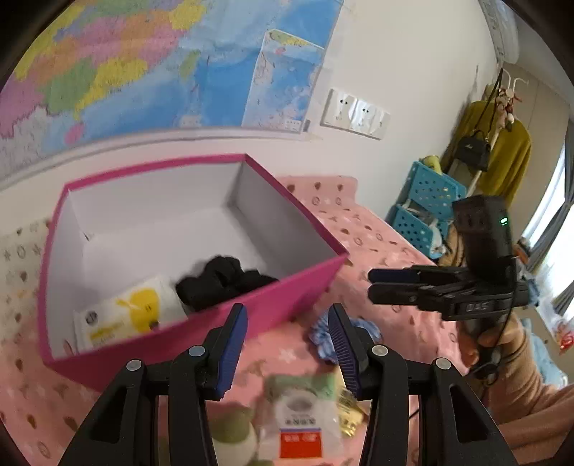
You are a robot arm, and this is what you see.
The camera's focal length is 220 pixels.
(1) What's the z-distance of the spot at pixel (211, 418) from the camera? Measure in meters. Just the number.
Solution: 0.149
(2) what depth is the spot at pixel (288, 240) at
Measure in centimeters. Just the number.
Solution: 28.5
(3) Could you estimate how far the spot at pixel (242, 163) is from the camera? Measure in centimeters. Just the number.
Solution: 32.3
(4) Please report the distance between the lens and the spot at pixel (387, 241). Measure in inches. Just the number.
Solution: 16.9
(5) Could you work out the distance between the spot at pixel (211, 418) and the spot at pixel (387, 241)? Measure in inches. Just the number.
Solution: 16.8
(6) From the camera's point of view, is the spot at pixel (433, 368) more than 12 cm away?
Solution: No.
